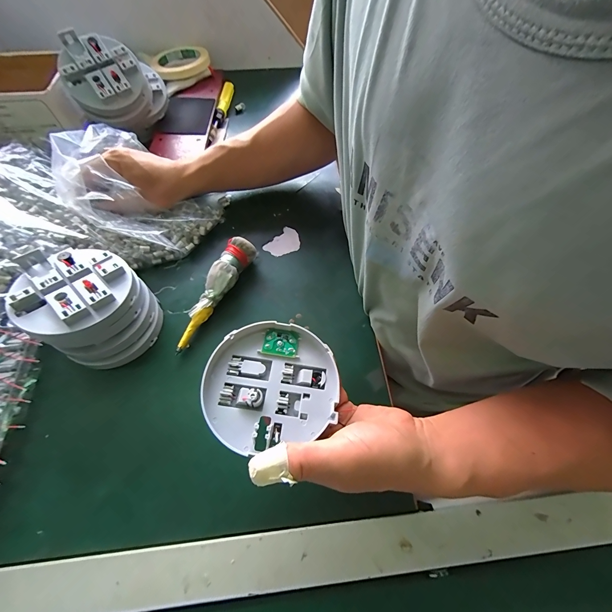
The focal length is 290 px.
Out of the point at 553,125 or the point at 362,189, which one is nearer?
the point at 553,125

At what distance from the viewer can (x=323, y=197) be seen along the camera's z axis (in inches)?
17.47

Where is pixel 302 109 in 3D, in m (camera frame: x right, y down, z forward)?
(-0.004, -0.254, 0.378)

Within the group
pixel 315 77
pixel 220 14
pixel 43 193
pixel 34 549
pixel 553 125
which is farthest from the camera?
pixel 220 14

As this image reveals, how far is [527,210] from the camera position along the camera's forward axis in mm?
144

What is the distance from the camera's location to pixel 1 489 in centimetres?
25.6

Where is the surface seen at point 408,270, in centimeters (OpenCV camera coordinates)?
(8.9, -3.1, 25.5)

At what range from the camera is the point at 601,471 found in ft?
0.70

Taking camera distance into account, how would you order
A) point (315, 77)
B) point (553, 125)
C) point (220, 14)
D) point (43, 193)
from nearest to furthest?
point (553, 125)
point (315, 77)
point (43, 193)
point (220, 14)

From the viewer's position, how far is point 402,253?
25.4 centimetres

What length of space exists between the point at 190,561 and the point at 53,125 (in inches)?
23.13

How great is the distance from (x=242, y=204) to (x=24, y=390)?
0.33 m

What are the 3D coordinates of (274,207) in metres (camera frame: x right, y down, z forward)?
(-0.047, -0.147, 0.436)

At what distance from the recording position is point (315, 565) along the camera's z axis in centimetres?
24.5

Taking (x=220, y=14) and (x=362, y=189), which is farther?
(x=220, y=14)

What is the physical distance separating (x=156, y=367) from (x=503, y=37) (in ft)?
1.24

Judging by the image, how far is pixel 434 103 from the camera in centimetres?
16.3

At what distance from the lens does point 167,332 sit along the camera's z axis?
34.6 centimetres

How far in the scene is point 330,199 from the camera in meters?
0.44

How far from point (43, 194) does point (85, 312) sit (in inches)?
9.21

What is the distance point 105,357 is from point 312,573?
0.28 m

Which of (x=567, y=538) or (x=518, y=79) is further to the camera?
(x=567, y=538)
